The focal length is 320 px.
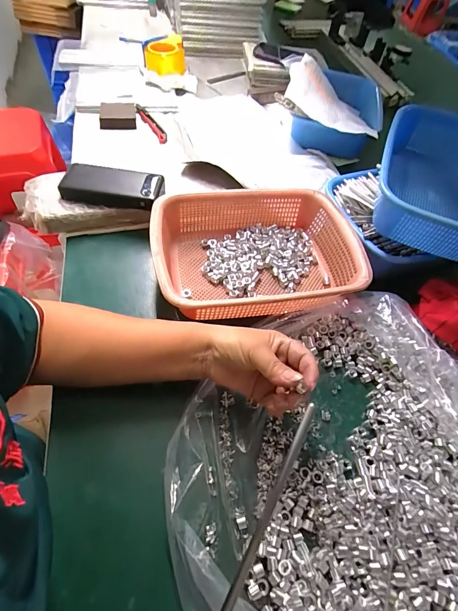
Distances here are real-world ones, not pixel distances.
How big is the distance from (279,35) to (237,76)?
0.433 m

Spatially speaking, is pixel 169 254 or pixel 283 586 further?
pixel 169 254

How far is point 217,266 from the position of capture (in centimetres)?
49.9

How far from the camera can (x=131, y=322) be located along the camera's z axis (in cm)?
35.8

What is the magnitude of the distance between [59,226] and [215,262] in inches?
9.98

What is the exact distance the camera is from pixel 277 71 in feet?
2.810

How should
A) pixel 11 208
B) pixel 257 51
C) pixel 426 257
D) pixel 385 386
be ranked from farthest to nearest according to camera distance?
pixel 11 208 → pixel 257 51 → pixel 426 257 → pixel 385 386

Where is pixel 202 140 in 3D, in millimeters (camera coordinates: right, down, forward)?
(-66, -415, 804)

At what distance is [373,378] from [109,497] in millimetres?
345

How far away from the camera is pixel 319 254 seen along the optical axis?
21.23 inches

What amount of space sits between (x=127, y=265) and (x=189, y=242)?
107mm

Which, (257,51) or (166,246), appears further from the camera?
(257,51)

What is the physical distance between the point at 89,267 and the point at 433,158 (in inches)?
24.09

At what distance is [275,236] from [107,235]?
28.2cm

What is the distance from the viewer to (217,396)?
39.4 centimetres

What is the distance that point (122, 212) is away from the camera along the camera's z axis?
1.702ft

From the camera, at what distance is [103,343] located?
0.341m

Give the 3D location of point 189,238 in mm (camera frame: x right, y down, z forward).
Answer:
(-66, -113, 538)

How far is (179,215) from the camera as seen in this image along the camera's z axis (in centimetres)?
51.3

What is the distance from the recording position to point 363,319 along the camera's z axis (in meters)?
0.453

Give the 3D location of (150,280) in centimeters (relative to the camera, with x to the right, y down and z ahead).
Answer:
(-12.0, -3.9, 49.0)

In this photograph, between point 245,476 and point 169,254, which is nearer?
point 245,476

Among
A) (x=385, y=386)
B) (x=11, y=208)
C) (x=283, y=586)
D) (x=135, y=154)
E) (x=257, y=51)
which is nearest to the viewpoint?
(x=283, y=586)
